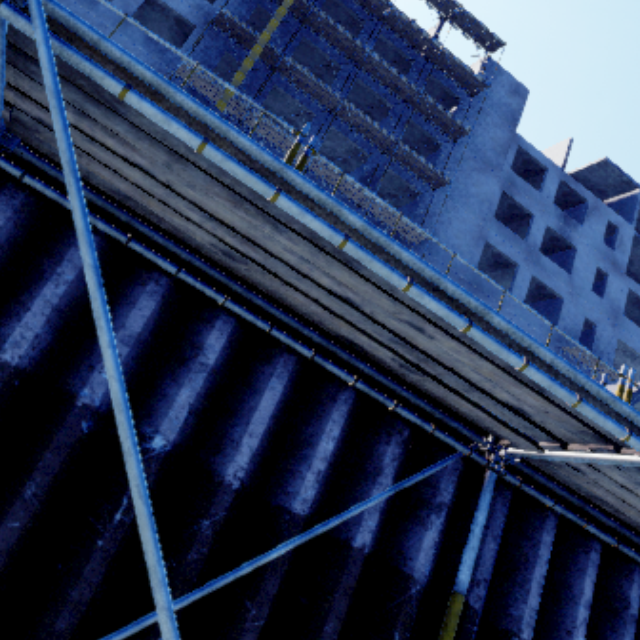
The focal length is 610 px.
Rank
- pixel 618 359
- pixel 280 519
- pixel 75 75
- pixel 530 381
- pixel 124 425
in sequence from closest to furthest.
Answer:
pixel 124 425, pixel 75 75, pixel 530 381, pixel 280 519, pixel 618 359

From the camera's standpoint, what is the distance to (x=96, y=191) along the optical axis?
3.74 metres

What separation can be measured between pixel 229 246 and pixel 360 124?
3209 centimetres

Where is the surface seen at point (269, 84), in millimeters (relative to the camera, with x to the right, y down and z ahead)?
(-2797, -12994, 32124)

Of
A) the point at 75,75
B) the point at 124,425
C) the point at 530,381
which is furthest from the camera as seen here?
the point at 530,381

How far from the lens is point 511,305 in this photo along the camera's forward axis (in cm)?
3799

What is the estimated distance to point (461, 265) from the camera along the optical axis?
3663 cm

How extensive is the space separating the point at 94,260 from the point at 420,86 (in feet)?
127

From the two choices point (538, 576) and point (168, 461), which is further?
point (538, 576)

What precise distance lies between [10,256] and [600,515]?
15.3 feet

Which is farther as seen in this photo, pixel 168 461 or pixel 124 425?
pixel 168 461

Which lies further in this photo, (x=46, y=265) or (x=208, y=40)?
(x=208, y=40)

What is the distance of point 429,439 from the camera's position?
4.73 m

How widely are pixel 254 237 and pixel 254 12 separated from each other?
35760 millimetres

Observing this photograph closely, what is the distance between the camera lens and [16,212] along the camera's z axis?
3.45 m

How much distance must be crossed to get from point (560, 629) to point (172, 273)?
392 centimetres

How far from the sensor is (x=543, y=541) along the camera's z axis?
16.2 feet

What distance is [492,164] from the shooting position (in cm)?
3912

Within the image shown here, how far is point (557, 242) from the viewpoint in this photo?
42.8 m

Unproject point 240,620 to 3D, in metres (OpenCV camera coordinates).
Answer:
(-0.48, 1.73, 3.80)

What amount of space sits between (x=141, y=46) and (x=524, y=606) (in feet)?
101

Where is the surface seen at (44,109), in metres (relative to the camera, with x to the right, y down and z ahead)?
(-1.38, -1.05, 2.87)

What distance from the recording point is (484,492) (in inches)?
181
